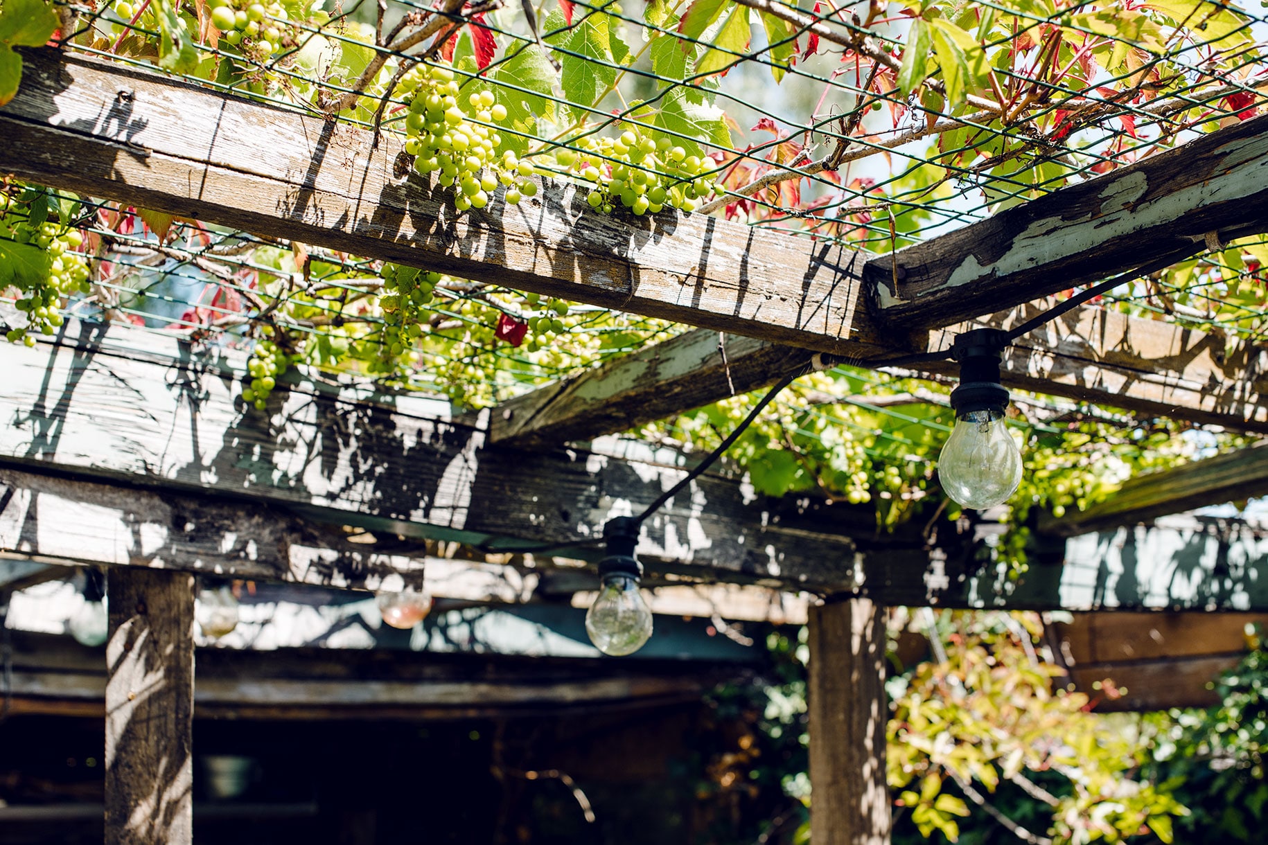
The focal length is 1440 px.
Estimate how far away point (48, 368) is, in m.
1.451
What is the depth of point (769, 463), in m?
1.851
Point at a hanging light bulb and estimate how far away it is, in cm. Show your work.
Position in the image: (979, 426)
Edge pixels: (979, 328), (980, 510)
Size in pixels = √((980 − 979)² + (510 − 328)²) = 182 px
Real size ≈ 15.7 cm
Depth = focal length × real size / size in pixels = 1440 × 15.7 / 182 = 124.2 cm
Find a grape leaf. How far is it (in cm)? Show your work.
Position in the image: (525, 99)
Edge pixels: (516, 152), (530, 44)
Size in pixels = √((530 − 516)² + (152 − 44)²) = 109 px
Real size ≈ 8.5 cm
Depth = focal length × real size / size in pixels = 1440 × 8.5 / 109 = 112.3 cm
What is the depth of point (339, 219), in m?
1.064
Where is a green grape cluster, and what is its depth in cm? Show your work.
Position in the image: (638, 172)
Edge pixels: (556, 158), (722, 188)
Size in pixels = √((722 − 556)² + (188 − 158)²) = 169 px
Real size ≈ 13.6 cm
Depth = focal length × real size / size in pixels = 1440 × 13.6 / 169 = 115.9 cm
